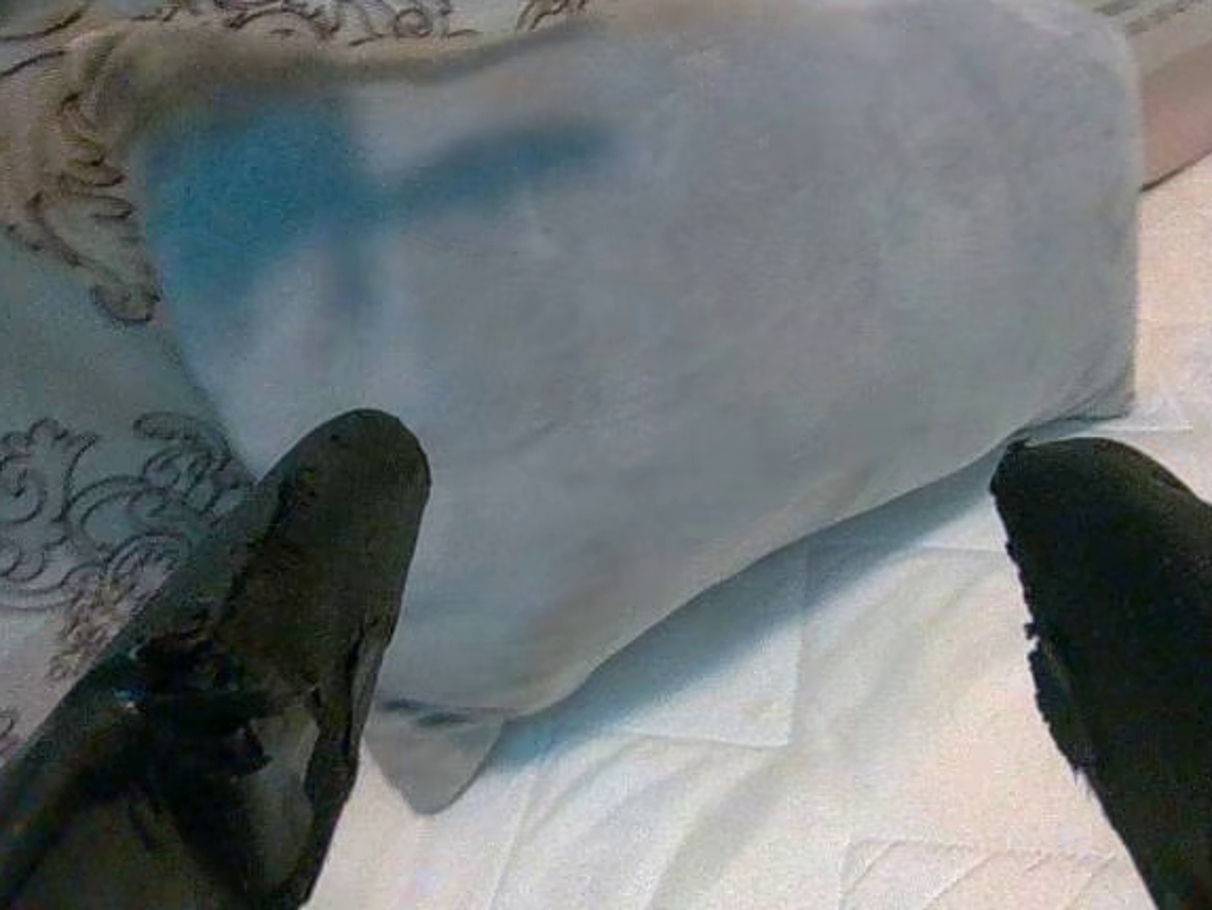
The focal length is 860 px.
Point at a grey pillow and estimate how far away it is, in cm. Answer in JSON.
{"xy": [702, 267], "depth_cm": 27.1}
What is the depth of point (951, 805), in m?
0.267
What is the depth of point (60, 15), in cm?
26.6
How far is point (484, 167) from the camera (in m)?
0.248
